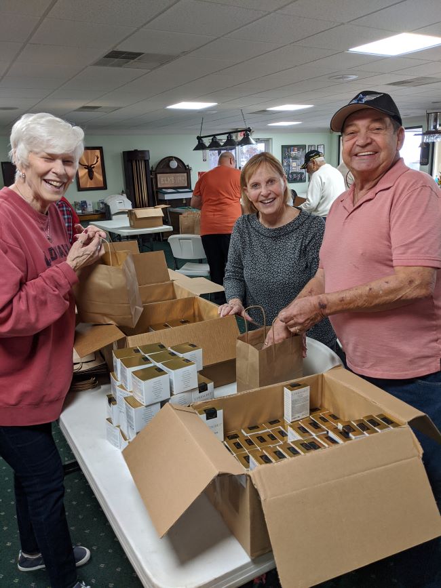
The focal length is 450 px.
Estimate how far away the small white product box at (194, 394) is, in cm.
125.7
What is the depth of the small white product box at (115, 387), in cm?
133.0
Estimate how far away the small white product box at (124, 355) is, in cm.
134.7
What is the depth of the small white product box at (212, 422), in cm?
112.7
